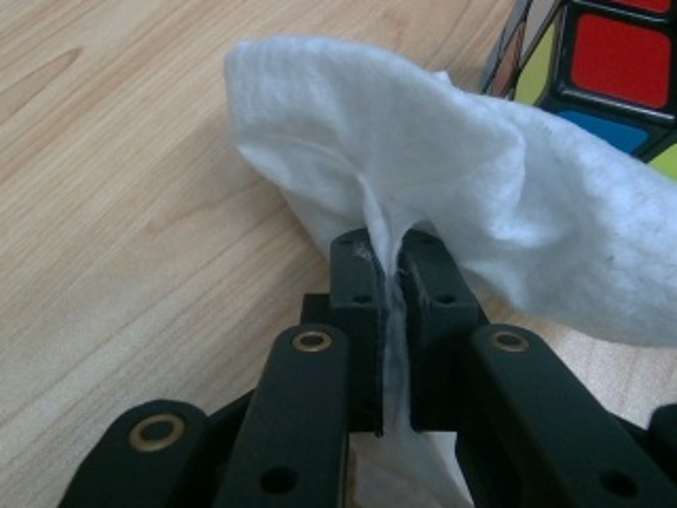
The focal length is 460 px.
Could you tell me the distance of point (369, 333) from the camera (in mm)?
77

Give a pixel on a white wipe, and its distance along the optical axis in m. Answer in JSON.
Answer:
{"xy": [483, 200], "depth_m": 0.080}

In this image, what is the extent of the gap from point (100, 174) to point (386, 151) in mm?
78

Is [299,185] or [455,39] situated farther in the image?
[455,39]

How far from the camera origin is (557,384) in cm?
6.0

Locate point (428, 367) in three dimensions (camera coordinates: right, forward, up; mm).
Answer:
(15, 77, -19)

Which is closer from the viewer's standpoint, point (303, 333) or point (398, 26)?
point (303, 333)

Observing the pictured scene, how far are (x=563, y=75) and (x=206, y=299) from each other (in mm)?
87

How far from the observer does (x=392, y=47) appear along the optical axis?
5.40 inches

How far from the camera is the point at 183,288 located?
0.363ft

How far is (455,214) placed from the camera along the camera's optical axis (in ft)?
0.282

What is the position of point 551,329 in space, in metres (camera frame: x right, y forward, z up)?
(0.051, 0.109, -0.018)

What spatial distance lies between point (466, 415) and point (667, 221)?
42mm

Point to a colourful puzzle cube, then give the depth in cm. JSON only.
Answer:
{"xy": [675, 85], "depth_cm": 7.2}

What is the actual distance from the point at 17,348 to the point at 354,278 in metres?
0.081

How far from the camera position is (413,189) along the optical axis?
0.088 metres

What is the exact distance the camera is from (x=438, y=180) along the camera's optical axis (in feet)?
0.277

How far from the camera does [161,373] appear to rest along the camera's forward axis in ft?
0.342

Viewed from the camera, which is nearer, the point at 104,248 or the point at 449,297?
the point at 449,297
